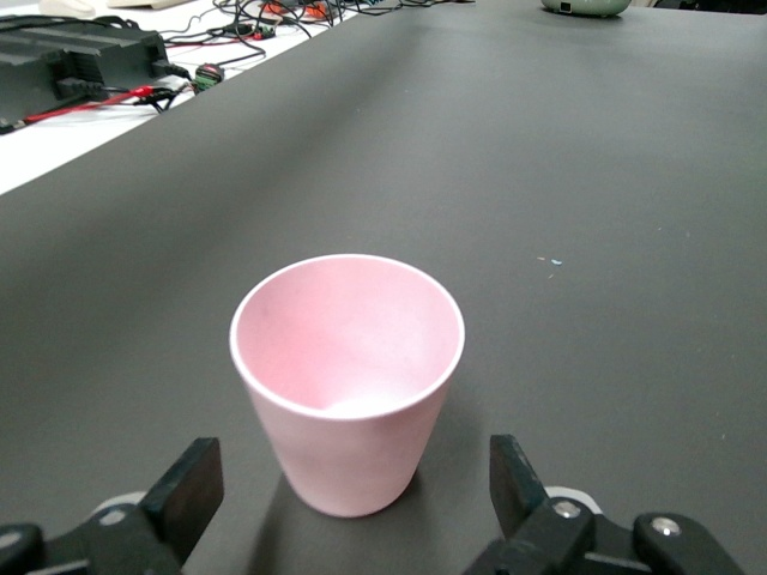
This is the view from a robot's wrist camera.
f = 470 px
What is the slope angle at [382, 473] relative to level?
Around 80 deg
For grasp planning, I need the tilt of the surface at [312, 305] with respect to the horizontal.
Around 80 deg
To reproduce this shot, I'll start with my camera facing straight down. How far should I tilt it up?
Around 52 deg
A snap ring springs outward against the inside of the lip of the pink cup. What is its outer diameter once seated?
Around 7.0 cm
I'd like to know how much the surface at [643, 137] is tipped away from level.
Around 0 deg
